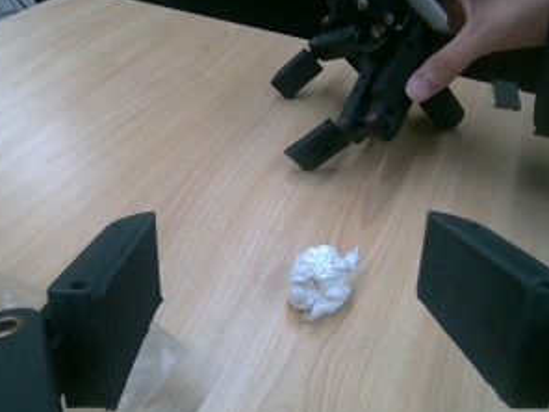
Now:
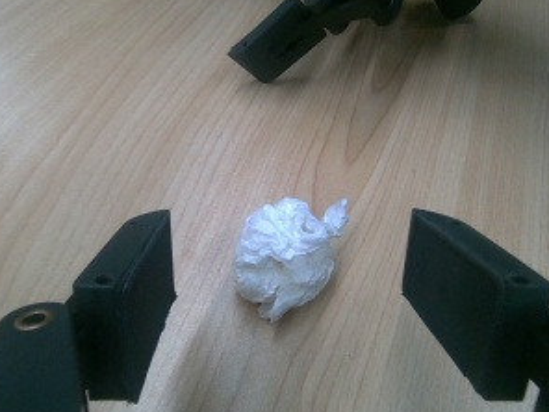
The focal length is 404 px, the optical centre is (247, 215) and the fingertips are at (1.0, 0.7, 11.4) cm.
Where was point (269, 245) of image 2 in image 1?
[312, 270]
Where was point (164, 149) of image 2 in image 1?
[239, 212]
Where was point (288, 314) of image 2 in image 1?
[321, 318]
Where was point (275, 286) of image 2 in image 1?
[314, 298]
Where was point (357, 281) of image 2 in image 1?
[366, 302]
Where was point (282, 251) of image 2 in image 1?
[319, 274]
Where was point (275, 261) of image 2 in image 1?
[314, 280]
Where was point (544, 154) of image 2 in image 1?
[502, 229]
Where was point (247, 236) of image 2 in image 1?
[298, 265]
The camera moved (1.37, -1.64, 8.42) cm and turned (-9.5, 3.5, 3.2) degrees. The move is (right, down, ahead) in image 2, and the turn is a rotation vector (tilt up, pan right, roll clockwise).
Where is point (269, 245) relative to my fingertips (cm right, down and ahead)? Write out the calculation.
Same point in image 1: (312, 270)
Lens distortion: small
Without the rotation = (312, 270) rotated by (9.5, -3.5, -3.2) degrees = (287, 200)
Parallax in y = 200 - 245 = -45 px
Pixels from centre = 200 - 215 = -15 px
Depth = (focal length * move down - pixels from centre * move ahead) / parallax = (404 * (-1.64) - (-15) * 8.42) / (-45) = (-662.56 - (-126.3)) / (-45) = -536.26 / (-45) = 11.9 cm
Right of the camera = (x - centre x) * depth / focal length = (269 - 247) * 11.9 / 404 = 0.6 cm
Down from the camera = (y - centre y) * depth / focal length = (245 - 215) * 11.9 / 404 = 0.9 cm
Offset = (right, down, depth) - fingertips = (0.6, 0.9, 11.9) - (1.0, 0.7, 11.4) = (-0.4, 0.2, 0.5) cm
Between the fingers? yes
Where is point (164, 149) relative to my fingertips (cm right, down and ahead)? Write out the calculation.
Same point in image 1: (239, 212)
Lens distortion: small
Without the rotation = (239, 212) rotated by (9.5, -3.5, -3.2) degrees = (212, 145)
Parallax in x = 212 - 164 = 48 px
Pixels from centre = 212 - 247 = -35 px
Depth = (focal length * move right - pixels from centre * move ahead) / parallax = (404 * 1.37 - (-35) * 8.42) / 48 = (553.48 - (-294.7)) / 48 = 848.18 / 48 = 17.7 cm
Right of the camera = (x - centre x) * depth / focal length = (164 - 247) * 17.7 / 404 = -3.6 cm
Down from the camera = (y - centre y) * depth / focal length = (149 - 215) * 17.7 / 404 = -2.9 cm
Offset = (right, down, depth) - fingertips = (-3.6, -2.9, 17.7) - (1.0, 0.7, 11.4) = (-4.6, -3.6, 6.3) cm
Between the fingers? no
